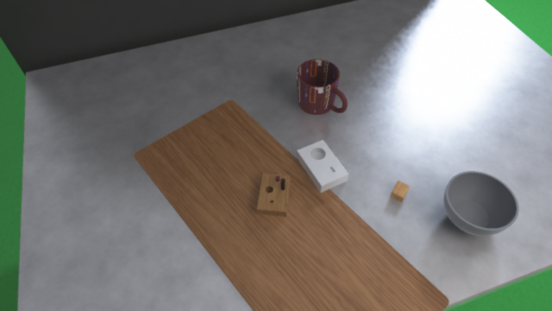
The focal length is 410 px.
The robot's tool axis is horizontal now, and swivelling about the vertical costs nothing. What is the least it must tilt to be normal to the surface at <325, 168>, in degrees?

89°

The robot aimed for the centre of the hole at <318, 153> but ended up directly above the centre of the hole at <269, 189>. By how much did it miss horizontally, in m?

0.112 m

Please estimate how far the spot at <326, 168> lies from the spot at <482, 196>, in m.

0.260 m

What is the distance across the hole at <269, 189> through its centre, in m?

0.013 m

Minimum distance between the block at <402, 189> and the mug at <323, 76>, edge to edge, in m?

0.167 m

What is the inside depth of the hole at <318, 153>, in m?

0.012 m

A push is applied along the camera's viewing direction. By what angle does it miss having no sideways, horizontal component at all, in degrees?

38°

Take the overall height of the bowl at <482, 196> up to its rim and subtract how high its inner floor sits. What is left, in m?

0.049 m

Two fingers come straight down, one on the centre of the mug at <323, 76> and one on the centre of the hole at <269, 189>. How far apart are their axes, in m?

0.242 m

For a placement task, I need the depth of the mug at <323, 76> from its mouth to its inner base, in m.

0.070 m

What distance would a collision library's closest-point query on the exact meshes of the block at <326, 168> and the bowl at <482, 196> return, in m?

0.154 m

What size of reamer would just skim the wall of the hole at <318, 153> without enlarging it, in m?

0.027 m

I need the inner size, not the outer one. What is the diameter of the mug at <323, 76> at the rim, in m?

0.077 m

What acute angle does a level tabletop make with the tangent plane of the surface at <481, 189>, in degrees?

62°

